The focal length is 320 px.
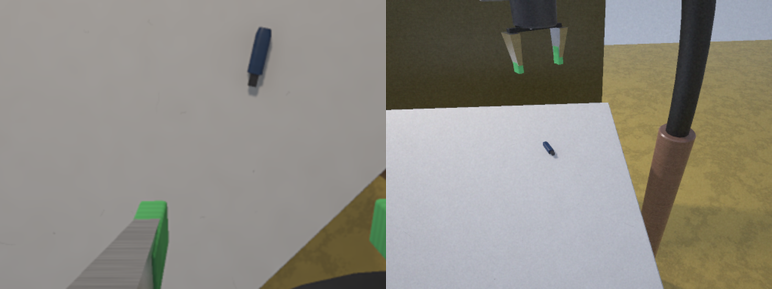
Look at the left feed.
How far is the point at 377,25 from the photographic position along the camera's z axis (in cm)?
28.7

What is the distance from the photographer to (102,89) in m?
0.320

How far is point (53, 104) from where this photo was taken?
328 mm

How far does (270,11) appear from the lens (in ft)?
0.948

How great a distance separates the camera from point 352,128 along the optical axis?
31.8 centimetres

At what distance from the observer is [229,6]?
0.950 feet

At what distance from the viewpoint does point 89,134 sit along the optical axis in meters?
0.336

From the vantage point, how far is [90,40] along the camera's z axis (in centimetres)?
30.6

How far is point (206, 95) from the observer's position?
0.316 metres
